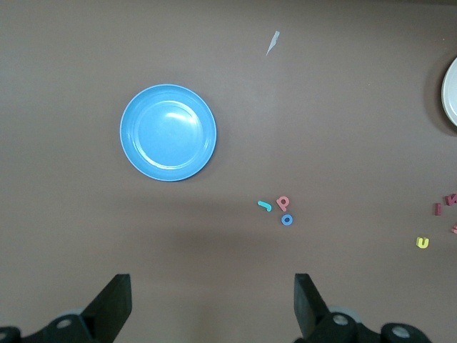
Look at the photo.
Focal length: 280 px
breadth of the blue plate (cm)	19.9
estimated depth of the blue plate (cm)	59.0
